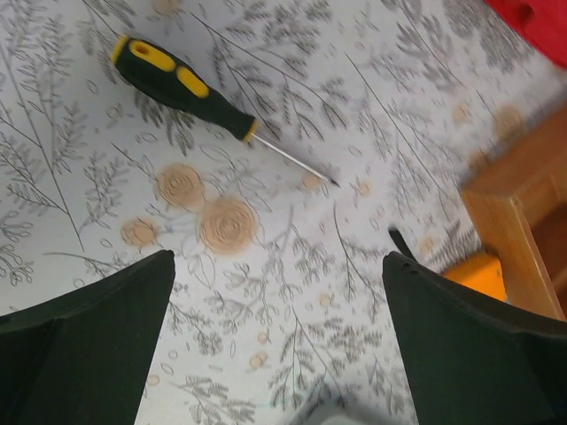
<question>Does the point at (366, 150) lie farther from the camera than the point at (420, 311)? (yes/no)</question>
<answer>yes</answer>
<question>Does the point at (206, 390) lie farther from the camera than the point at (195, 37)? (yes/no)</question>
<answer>yes</answer>
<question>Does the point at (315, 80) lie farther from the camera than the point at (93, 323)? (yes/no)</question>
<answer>yes</answer>
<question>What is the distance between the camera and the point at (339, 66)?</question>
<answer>22.9 cm</answer>
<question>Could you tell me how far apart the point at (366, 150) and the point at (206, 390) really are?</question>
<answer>20.9 cm</answer>
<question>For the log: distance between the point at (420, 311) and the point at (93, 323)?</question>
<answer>9.6 cm</answer>
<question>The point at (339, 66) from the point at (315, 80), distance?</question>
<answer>1.9 cm</answer>
